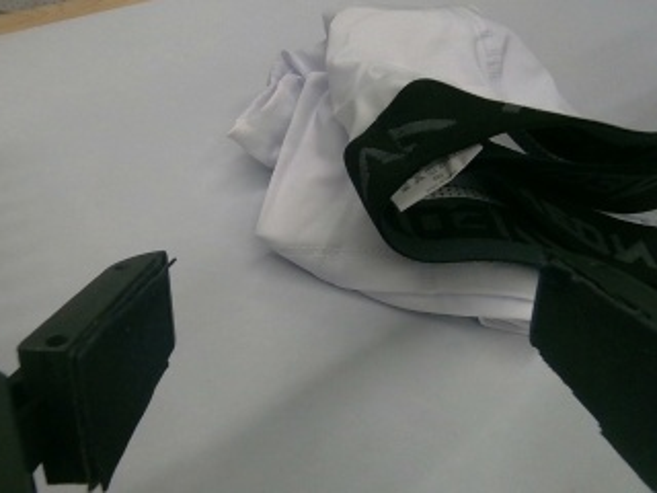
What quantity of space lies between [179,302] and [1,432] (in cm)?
11.5

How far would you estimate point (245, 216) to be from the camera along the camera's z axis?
0.640ft

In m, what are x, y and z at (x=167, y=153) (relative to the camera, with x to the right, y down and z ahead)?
(-0.081, -0.047, 0.220)

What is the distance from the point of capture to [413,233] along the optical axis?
15.8 cm

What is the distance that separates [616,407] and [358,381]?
0.084m

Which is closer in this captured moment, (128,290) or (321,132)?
(128,290)

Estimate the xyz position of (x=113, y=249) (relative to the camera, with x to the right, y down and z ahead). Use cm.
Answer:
(-8.9, 0.1, 17.9)

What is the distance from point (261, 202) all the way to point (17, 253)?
0.103 metres

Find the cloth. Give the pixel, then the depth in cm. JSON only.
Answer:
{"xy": [321, 194], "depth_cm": 18.5}

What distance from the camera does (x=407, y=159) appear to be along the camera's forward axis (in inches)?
5.80

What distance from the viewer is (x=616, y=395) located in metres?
0.075

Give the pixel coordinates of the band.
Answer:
[485,237]

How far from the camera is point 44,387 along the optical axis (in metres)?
0.061

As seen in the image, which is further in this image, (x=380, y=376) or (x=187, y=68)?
(x=187, y=68)

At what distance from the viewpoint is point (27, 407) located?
60mm

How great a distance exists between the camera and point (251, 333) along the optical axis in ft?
0.518

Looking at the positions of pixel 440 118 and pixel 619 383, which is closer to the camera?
pixel 619 383

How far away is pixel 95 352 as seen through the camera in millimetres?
65

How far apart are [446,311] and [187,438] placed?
9.8 centimetres
